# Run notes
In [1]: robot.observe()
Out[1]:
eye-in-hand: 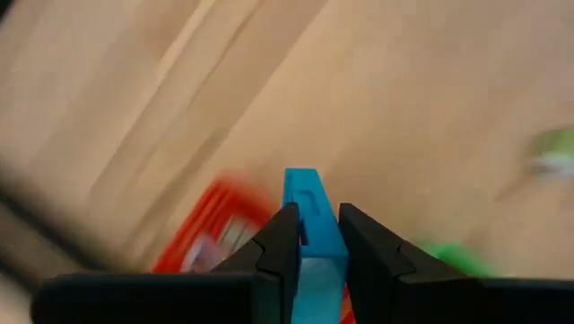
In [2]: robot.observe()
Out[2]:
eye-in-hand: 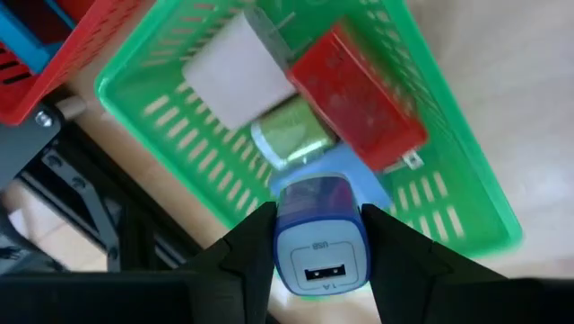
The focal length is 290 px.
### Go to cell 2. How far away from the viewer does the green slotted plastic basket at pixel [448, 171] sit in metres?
0.138 m

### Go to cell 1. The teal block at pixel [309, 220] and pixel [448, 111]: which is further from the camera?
Pixel [448, 111]

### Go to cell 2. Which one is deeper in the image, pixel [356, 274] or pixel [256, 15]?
Pixel [256, 15]

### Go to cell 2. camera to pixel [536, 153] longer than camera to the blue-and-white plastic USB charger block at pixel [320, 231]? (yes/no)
Yes

